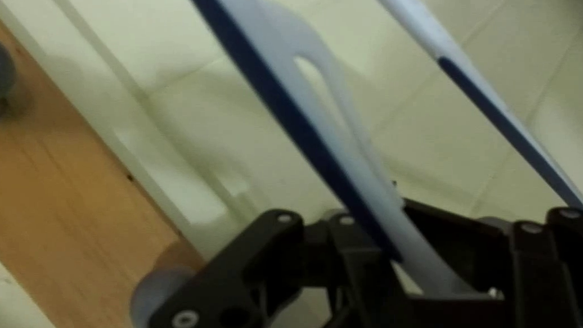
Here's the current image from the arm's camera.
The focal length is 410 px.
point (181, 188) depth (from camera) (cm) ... 16.5
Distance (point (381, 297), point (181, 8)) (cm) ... 19.8
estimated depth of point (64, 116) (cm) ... 13.8
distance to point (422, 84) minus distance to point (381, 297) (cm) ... 21.8
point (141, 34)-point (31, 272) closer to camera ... point (31, 272)
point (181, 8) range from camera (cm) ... 22.8
